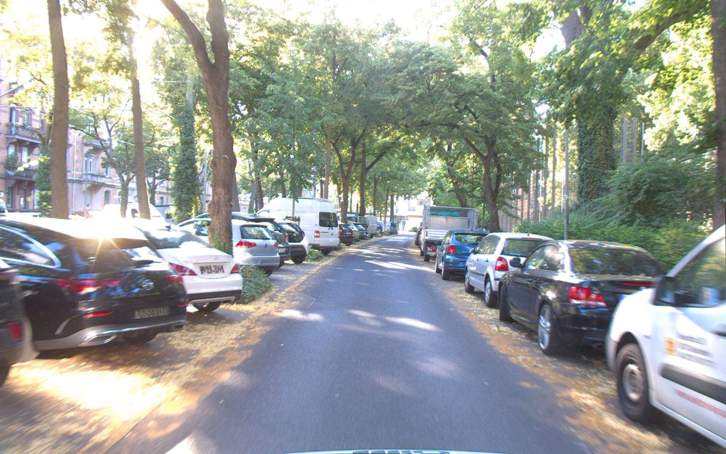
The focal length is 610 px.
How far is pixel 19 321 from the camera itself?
16.1 feet

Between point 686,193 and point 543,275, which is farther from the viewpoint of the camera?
point 686,193

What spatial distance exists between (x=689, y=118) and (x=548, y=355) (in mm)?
5253

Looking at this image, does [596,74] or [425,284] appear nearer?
[596,74]

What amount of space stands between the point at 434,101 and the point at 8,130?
42091 millimetres

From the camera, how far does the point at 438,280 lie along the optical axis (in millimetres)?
17609

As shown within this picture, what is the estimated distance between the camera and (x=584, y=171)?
21.9 meters

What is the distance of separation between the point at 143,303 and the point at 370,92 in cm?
2701

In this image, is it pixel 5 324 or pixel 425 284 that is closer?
pixel 5 324

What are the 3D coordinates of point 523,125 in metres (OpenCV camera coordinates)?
(8.10, -4.90, 31.93)

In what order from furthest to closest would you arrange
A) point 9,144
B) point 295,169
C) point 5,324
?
1. point 9,144
2. point 295,169
3. point 5,324

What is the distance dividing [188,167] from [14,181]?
3608cm

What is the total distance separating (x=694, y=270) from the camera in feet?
14.7

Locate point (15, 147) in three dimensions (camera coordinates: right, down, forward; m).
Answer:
(-31.62, -6.48, 54.57)

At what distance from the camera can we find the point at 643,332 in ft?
16.5

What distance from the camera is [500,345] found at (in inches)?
323

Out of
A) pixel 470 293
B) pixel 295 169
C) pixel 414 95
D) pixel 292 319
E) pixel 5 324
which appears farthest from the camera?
pixel 414 95

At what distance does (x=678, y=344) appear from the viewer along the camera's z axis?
4.47m

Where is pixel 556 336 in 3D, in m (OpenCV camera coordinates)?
(2.31, 1.32, 7.52)

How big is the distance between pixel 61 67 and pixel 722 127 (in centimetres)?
1499

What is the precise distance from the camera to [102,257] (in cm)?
639

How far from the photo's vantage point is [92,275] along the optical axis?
241 inches

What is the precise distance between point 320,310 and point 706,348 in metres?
7.80
